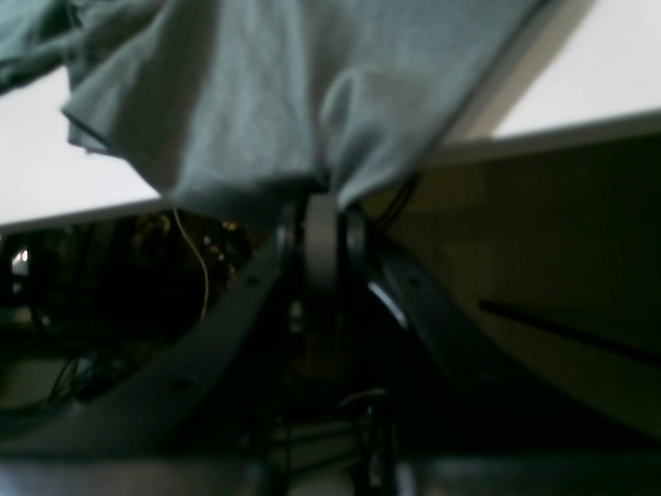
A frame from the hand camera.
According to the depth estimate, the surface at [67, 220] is 153 millimetres from the camera.
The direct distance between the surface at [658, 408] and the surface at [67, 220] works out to 781 millimetres.
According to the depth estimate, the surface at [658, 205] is 656 millimetres from the camera.
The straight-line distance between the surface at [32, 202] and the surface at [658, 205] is 848 millimetres.
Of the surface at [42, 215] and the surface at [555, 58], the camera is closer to the surface at [555, 58].
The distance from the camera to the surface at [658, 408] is 579 millimetres.
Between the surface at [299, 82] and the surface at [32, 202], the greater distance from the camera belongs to the surface at [32, 202].
